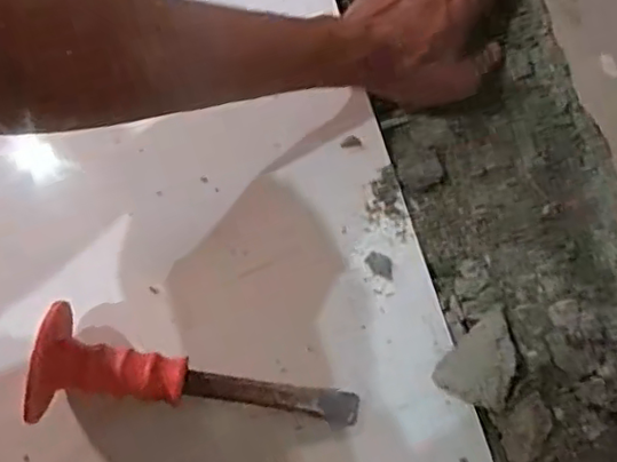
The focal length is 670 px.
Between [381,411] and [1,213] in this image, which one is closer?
[381,411]

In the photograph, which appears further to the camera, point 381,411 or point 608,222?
point 608,222

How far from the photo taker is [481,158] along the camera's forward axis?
1.598 feet

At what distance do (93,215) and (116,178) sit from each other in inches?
1.24

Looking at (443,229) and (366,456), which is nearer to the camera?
(366,456)

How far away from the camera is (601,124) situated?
1.397 ft

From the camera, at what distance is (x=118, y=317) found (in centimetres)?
47.0

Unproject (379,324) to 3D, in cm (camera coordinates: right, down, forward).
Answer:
(4.9, 6.4, 45.6)

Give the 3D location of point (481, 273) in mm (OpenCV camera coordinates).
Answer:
(123, 31, 469)

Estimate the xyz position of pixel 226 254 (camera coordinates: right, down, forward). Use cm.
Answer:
(-5.9, 1.7, 47.9)

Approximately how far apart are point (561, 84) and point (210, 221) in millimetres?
296

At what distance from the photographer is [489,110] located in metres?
0.499

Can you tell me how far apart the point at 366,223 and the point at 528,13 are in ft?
0.742

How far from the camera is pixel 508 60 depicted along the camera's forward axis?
51.8 centimetres

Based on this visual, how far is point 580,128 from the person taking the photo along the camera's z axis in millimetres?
503

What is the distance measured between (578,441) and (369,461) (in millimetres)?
141

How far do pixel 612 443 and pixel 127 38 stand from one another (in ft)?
1.285

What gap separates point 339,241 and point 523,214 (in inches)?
5.47

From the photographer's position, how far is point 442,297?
1.516 feet

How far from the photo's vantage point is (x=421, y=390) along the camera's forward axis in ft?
1.438

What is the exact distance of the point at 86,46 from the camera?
0.317m
